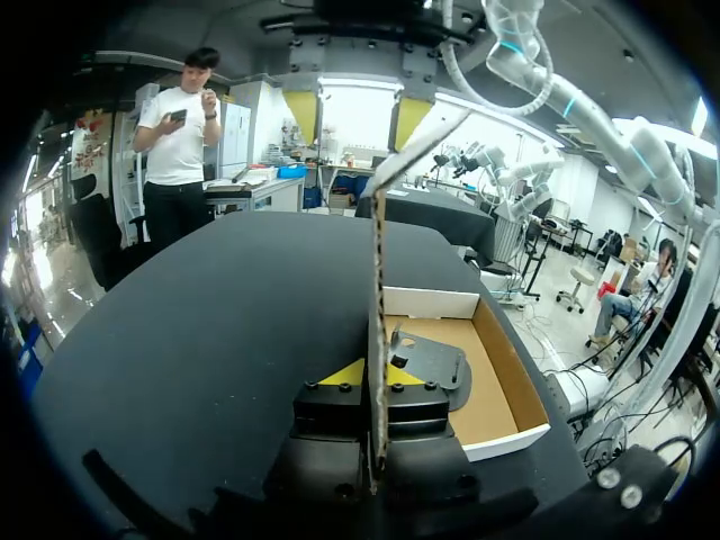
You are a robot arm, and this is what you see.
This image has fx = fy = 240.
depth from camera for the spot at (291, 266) 0.397 m
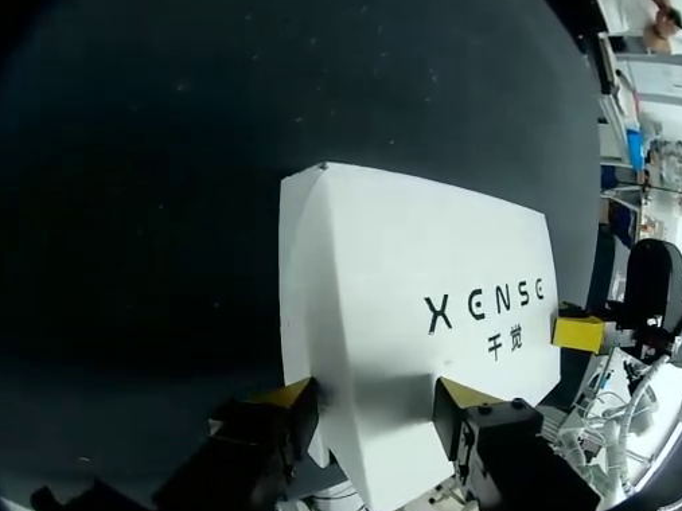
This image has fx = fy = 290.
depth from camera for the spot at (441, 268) 0.118 m
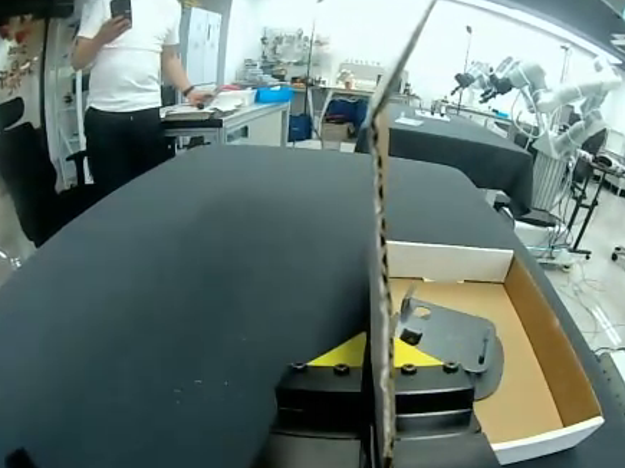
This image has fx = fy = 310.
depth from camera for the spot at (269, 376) 0.199 m
